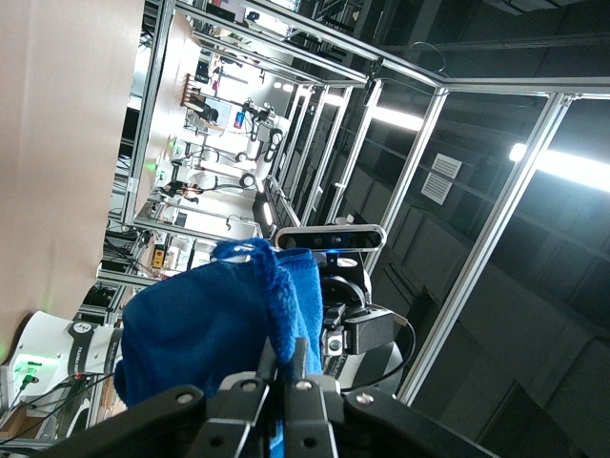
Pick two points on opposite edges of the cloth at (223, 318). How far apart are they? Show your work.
Real size ≈ 10.2 cm
Edges: (123, 333), (321, 304)
Apparent size = √((321 - 123)² + (333 - 304)²) = 200 px
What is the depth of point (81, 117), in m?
0.92
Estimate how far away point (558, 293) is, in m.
2.53
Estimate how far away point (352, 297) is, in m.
0.37
